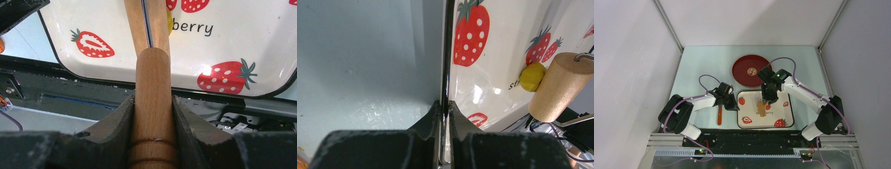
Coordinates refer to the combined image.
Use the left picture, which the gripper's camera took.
Input: Is the strawberry-print tray located at x=251, y=25 located more distant from the camera compared to the wooden roller located at x=144, y=12?
Output: yes
Input: Which of these two is further from the camera: point x=106, y=78, point x=71, y=29?
Output: point x=106, y=78
Input: What is the depth value of point x=105, y=102? A rough figure will do.
Output: 38 cm
Input: At what distance from the camera does point x=85, y=46 appear? A rough figure will do.
Output: 29 cm
